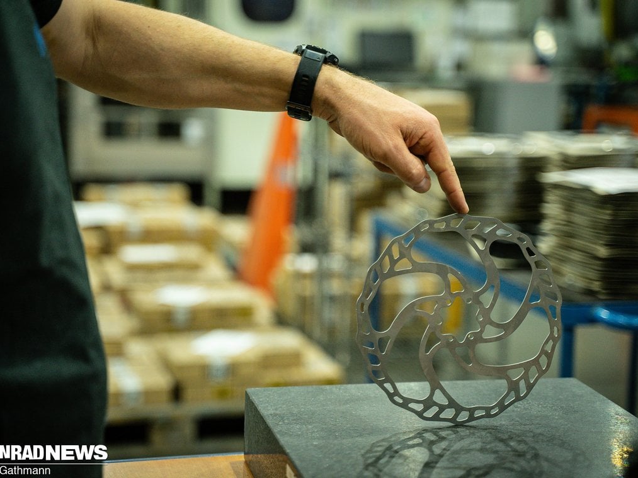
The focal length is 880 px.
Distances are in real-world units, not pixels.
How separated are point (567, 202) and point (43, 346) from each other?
163cm

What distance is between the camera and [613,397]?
9.74 feet

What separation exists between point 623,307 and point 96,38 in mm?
1307

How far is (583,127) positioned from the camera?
207 inches

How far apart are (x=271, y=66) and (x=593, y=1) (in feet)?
16.4

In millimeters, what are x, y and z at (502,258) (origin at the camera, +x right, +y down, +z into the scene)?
(480, 52, 2293)

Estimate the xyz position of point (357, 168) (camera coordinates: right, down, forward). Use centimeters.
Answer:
(18, -32, 403)

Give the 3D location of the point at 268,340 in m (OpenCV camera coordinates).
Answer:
(-0.19, 0.39, 3.33)

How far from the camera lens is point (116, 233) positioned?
421 centimetres

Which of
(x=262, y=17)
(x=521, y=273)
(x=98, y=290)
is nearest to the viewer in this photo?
(x=521, y=273)

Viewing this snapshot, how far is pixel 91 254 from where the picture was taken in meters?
4.26

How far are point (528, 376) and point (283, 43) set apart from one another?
6.74m

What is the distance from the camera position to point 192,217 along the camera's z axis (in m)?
4.39

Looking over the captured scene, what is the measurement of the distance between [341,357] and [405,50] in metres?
3.86

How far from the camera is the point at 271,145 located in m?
5.31

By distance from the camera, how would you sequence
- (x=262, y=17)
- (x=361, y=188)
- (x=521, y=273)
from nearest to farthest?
(x=521, y=273) < (x=361, y=188) < (x=262, y=17)

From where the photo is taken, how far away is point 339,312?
441 centimetres

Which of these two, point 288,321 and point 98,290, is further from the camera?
point 288,321

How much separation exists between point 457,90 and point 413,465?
4626mm

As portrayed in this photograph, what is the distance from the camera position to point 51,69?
2.90 ft

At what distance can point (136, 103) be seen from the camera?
1.47 m

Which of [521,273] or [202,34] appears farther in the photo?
[521,273]

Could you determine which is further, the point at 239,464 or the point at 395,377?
the point at 395,377
